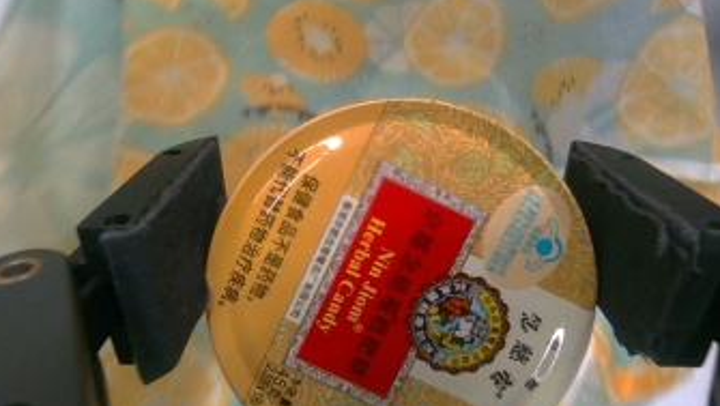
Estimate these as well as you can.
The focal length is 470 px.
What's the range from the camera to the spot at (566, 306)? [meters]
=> Roughly 0.072 m from the viewpoint.
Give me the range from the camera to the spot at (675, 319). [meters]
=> That's 0.060 m.
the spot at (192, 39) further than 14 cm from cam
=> yes
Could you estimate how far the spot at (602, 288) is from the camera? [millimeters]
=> Roughly 76 mm.
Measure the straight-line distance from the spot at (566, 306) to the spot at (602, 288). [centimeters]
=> That's roughly 0.9 cm.
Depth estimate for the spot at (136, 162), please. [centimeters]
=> 18.6 cm from the camera.
